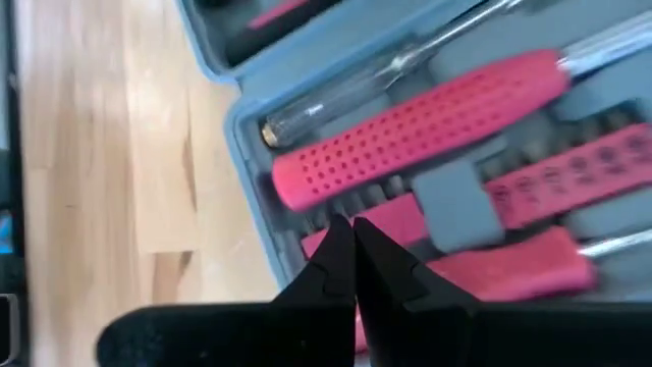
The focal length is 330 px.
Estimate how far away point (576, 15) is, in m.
0.117
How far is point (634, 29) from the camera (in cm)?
10.8
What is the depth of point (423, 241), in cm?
13.1
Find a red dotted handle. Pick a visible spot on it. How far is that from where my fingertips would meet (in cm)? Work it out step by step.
Where the fingertips would meet: at (357, 240), depth: about 10.9 cm
Red dotted handle: at (418, 128), depth: about 13.0 cm
Forward = object depth - fingertip depth = 13.0 - 10.9 = 2.1 cm
Right of the fingertips: about 2.6 cm
Down from the fingertips: about -4.0 cm
Distance = sqrt(forward^2 + right^2 + down^2) = sqrt(2.1^2 + 2.6^2 + (-4.0)^2) = 5.2 cm
